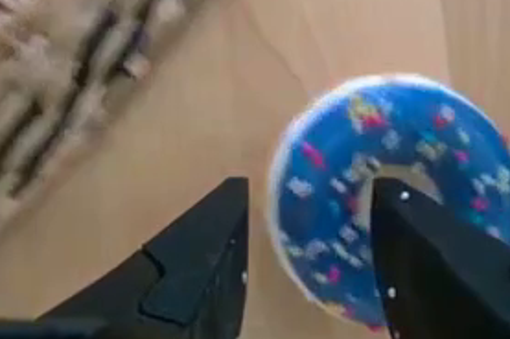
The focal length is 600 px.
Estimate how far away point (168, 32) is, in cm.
12.3
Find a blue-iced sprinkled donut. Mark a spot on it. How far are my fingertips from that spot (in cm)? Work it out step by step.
Where the fingertips would meet: pixel (309, 208), depth ≈ 11.0 cm
Blue-iced sprinkled donut: pixel (424, 181), depth ≈ 10.6 cm
Forward = object depth − fingertip depth = 10.6 − 11.0 = -0.4 cm
Right of the fingertips ≈ 2.0 cm
Down from the fingertips ≈ -0.5 cm
Total distance = √(forward² + right² + down²) = √((-0.4)² + 2.0² + (-0.5)²) = 2.1 cm
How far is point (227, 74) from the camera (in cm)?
12.6
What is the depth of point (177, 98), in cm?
12.5
